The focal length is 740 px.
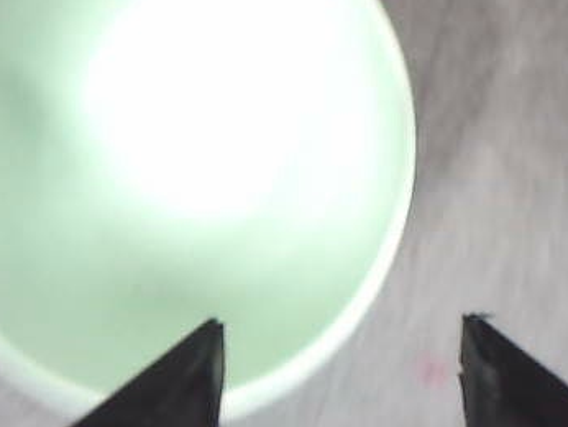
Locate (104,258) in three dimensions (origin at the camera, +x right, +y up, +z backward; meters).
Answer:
(-0.058, -0.014, -0.246)

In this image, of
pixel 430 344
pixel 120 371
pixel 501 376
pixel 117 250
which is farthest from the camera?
pixel 117 250

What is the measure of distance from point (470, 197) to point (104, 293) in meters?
0.12

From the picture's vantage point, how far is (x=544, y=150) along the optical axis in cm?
21.7

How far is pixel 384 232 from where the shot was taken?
0.18 m

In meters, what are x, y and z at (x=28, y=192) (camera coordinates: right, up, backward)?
(-0.079, 0.007, -0.239)

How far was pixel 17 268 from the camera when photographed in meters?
0.22

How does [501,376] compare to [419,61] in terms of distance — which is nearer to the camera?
[501,376]

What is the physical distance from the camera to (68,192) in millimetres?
253

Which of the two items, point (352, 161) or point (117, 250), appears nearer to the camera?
point (352, 161)

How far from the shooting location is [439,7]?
221 millimetres

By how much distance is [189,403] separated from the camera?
0.10 metres

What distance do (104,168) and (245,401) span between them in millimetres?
100

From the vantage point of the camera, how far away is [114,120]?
25.1 centimetres

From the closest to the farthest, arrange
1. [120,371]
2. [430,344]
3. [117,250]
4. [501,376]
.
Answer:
[501,376] < [120,371] < [430,344] < [117,250]

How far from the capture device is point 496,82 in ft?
0.72

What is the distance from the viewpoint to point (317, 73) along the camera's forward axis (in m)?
0.23

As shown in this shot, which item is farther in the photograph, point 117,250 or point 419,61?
point 117,250

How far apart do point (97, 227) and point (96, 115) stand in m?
0.04

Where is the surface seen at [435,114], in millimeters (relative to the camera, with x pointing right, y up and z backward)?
(47, 31, -224)

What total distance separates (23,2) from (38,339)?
0.310 ft

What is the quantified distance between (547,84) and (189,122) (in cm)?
11.4
